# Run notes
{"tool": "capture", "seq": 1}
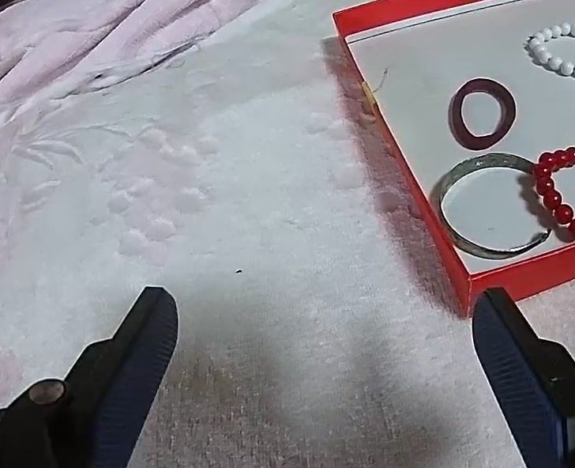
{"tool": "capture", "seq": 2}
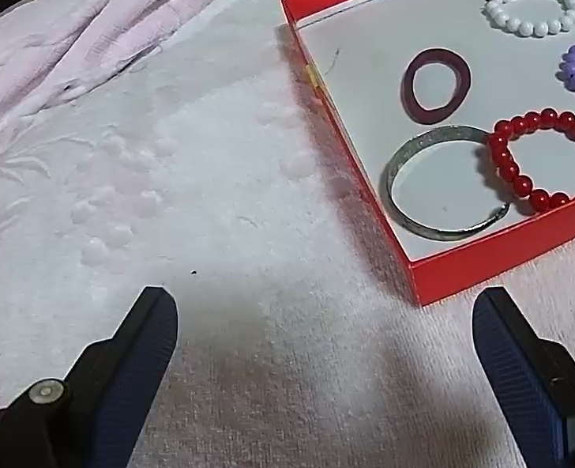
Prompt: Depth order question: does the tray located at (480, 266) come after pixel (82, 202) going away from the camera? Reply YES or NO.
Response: NO

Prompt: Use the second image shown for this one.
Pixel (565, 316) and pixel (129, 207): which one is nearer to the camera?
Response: pixel (565, 316)

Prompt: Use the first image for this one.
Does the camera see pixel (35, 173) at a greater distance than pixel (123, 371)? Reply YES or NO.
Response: YES

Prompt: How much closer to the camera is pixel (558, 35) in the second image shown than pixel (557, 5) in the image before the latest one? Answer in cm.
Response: 7.9 cm

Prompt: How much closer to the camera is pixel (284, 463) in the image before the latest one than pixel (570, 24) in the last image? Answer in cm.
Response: 5.6 cm

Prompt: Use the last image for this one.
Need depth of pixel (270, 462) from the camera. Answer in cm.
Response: 17.7 cm

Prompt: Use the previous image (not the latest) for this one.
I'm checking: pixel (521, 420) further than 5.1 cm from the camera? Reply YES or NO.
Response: YES

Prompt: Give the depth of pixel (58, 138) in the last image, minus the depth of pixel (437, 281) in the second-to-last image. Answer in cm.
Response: 19.0 cm

